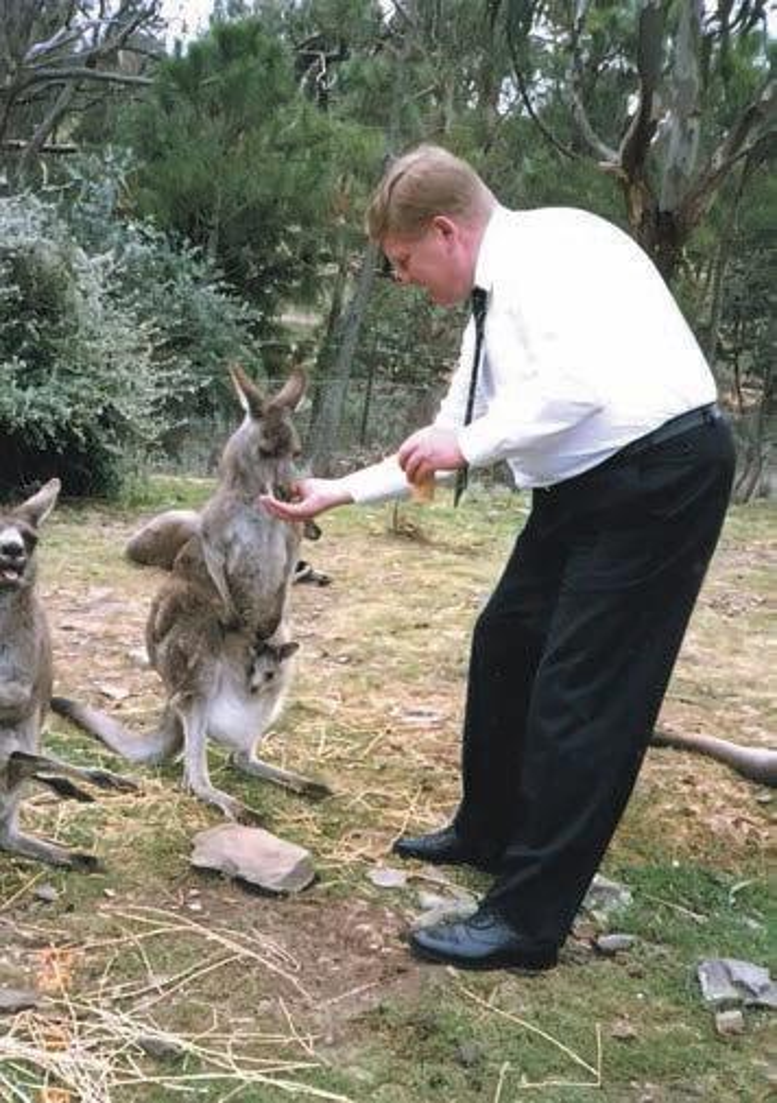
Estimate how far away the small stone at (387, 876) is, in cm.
306.6
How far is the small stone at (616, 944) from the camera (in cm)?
281.6
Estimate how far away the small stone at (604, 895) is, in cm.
303.3
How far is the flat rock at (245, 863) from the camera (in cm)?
300.0
